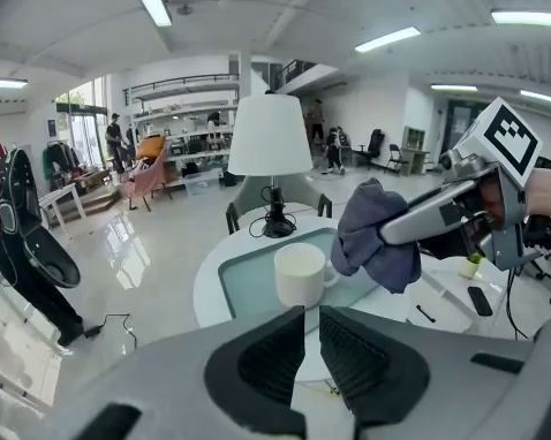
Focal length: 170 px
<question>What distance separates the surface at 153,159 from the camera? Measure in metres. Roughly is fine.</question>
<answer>2.49 m.</answer>
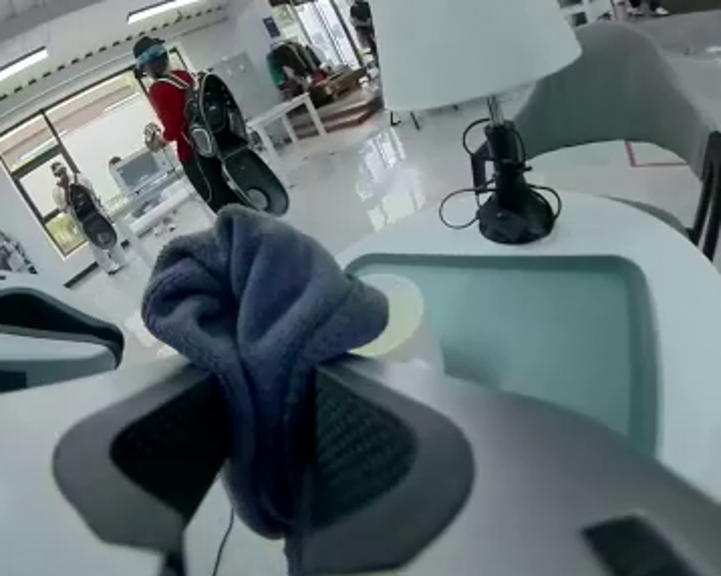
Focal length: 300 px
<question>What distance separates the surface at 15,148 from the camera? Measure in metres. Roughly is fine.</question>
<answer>2.05 m.</answer>
